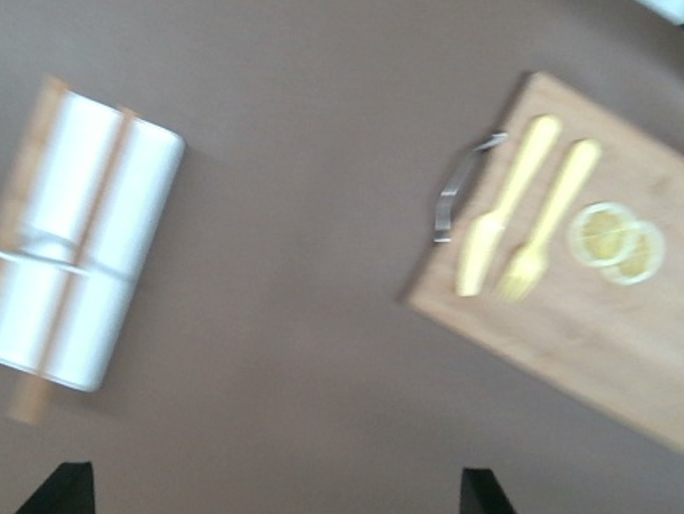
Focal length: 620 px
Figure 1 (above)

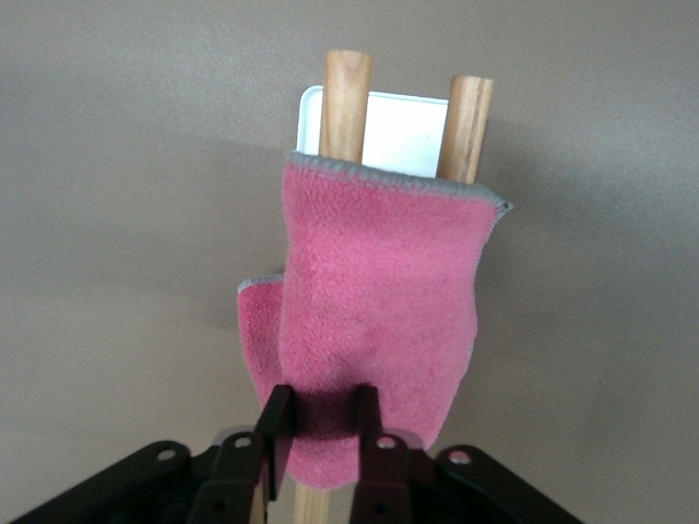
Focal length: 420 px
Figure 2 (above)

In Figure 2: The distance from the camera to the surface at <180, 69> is 9.8 inches.
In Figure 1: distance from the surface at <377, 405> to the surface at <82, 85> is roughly 15.2 inches
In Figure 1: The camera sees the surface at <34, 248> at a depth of 20.5 inches.
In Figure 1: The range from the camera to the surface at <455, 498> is 23.6 inches.
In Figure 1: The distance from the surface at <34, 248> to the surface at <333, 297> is 10.4 inches.
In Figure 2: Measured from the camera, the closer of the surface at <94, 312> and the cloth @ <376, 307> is the cloth @ <376, 307>.
